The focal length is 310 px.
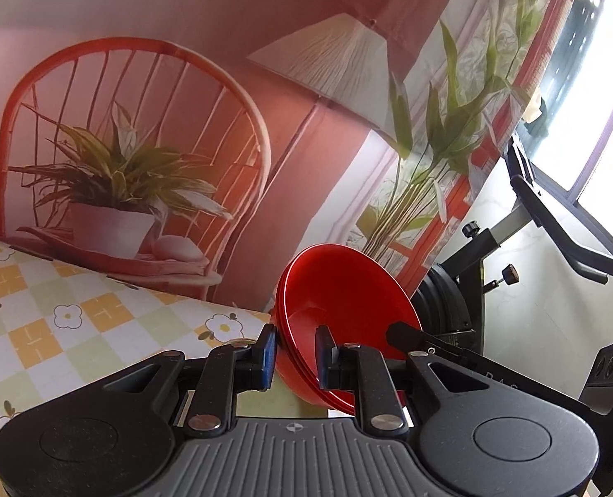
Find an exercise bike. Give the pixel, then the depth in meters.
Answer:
[508, 268], 0.640 meters

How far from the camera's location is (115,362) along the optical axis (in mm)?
270

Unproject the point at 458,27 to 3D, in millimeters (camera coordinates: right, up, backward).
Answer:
(240, 346, -347)

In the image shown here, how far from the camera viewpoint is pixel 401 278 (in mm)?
689

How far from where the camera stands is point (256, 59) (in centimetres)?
30.2

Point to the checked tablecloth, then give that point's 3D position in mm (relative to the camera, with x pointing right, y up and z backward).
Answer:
[53, 330], at (-279, -88, -249)

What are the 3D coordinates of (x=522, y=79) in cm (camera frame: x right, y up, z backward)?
(45.8, 35.9, -45.9)

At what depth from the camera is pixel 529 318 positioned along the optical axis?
2.610ft

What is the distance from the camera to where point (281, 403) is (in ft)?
1.058

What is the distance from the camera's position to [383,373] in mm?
82

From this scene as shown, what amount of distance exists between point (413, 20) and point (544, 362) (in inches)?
39.60

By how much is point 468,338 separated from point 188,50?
2.684 ft

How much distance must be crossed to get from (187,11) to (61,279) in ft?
1.156

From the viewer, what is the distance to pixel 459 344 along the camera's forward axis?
0.699 metres

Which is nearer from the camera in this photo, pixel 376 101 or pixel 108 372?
pixel 108 372

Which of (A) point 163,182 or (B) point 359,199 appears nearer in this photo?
(A) point 163,182

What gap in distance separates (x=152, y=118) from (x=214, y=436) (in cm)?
35.4

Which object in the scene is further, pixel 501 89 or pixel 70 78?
pixel 501 89

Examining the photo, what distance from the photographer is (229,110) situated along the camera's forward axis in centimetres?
33.7
